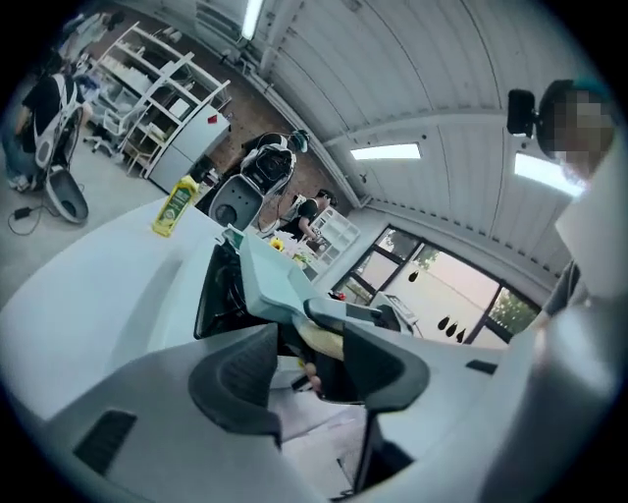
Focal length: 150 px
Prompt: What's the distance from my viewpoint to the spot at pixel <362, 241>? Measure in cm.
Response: 357.5 cm

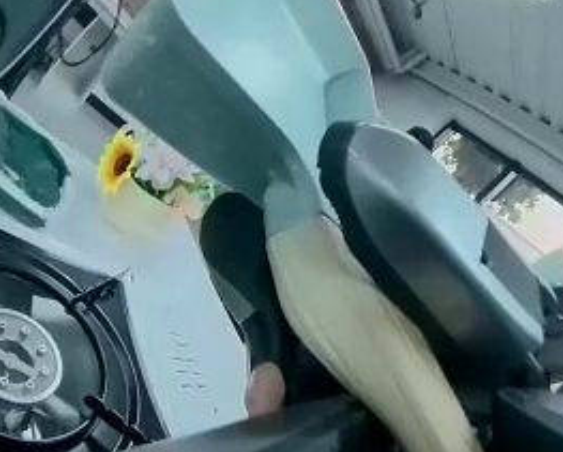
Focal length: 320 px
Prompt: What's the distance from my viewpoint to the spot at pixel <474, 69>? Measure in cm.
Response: 282.6 cm

